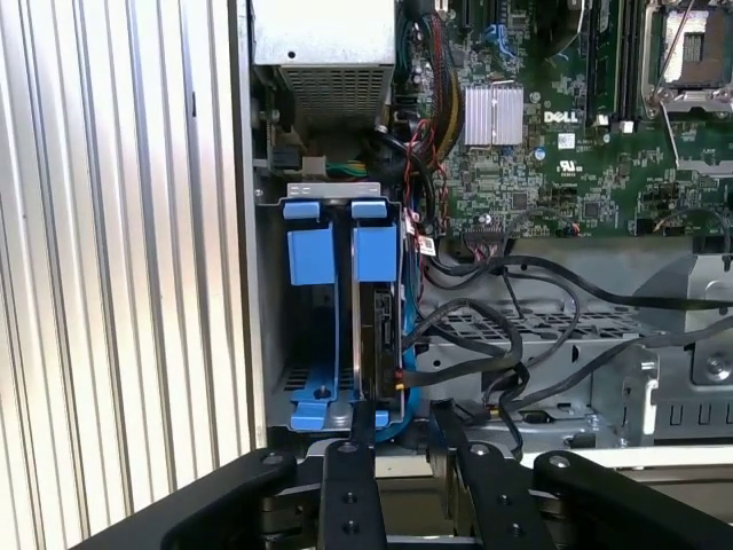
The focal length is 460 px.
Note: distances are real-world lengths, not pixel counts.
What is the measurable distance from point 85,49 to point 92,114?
0.157 feet

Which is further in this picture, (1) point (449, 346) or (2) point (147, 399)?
(2) point (147, 399)

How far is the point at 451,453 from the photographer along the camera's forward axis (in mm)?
111

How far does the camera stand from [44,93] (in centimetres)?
34.6

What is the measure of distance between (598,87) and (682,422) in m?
0.242

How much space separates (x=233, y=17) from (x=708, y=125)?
14.35 inches

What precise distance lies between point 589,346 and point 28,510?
466 mm

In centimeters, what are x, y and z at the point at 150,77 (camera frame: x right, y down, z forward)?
(-16.8, -15.9, 35.1)

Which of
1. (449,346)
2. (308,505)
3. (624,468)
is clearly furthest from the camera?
(449,346)

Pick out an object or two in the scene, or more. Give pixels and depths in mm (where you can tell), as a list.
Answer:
- power-supply box [323,47]: 197 mm
- disk wires [513,347]
- motherboard [538,172]: 352 mm

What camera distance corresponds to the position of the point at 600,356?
0.882 ft

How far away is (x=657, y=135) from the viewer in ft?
1.157

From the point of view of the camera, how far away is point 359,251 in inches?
8.56

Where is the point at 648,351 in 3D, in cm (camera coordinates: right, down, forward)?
(14.7, 3.6, 23.3)

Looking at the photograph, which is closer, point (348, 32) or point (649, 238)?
point (348, 32)

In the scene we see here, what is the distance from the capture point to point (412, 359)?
27.5cm

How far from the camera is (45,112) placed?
13.70 inches

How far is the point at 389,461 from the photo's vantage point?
21.7 centimetres
